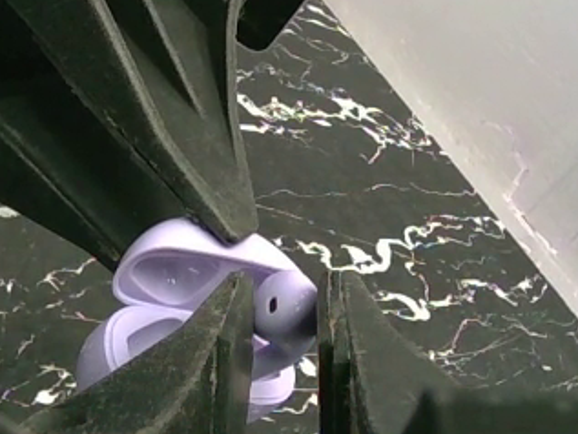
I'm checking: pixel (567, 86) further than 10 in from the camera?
yes
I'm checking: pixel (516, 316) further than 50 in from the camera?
no
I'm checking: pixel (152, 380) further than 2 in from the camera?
yes
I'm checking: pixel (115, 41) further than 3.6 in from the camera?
yes
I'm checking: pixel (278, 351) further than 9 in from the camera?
no
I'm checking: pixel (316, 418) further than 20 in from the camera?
no
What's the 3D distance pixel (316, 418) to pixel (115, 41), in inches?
9.1
